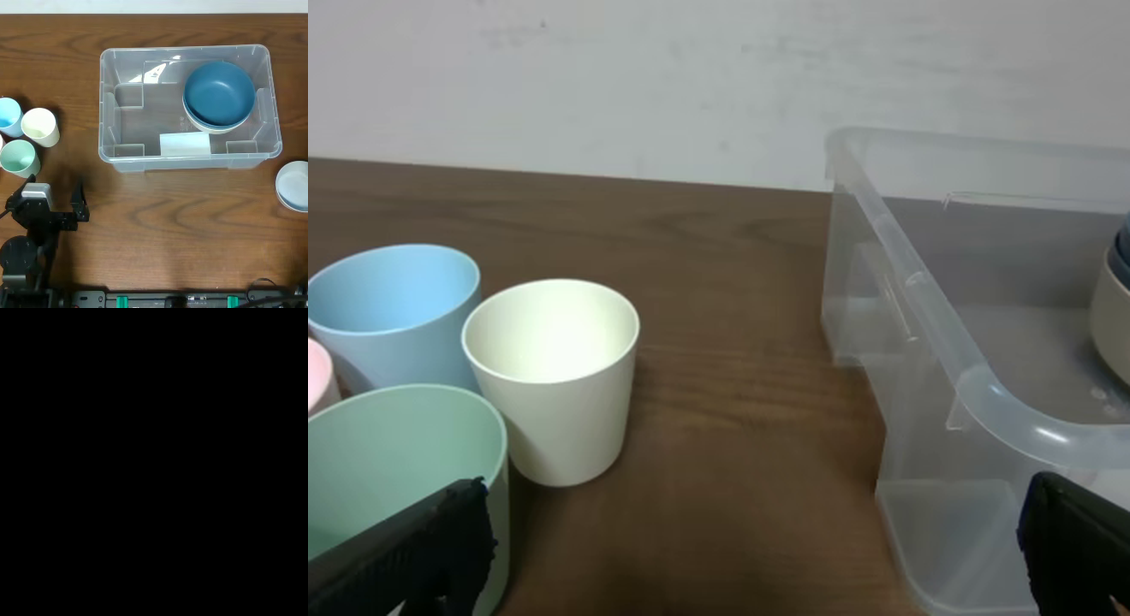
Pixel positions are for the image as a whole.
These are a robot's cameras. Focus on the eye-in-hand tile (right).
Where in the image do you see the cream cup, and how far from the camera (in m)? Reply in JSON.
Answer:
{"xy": [549, 386], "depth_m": 0.231}

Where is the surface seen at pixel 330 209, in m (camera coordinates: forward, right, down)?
(0.507, -0.344, -0.088)

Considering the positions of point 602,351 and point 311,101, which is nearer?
point 602,351

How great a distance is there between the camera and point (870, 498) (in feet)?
0.96

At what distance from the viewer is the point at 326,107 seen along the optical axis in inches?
22.65

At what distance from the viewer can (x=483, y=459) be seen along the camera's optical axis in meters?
0.23

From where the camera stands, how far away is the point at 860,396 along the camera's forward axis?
35.6 cm

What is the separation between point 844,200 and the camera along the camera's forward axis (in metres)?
0.30

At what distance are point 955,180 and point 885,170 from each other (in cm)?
5.0

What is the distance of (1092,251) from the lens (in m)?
0.40

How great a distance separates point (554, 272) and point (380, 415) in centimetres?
24.0

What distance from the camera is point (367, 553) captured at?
67mm

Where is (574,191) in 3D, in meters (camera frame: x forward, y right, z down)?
(0.568, -0.145, -0.116)

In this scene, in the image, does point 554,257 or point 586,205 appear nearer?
point 554,257

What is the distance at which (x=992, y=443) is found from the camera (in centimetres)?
16.5

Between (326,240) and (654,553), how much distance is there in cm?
39.5

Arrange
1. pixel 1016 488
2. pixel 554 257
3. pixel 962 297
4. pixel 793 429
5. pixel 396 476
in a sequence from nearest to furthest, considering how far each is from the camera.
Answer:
1. pixel 1016 488
2. pixel 396 476
3. pixel 793 429
4. pixel 962 297
5. pixel 554 257

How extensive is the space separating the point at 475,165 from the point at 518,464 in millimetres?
435
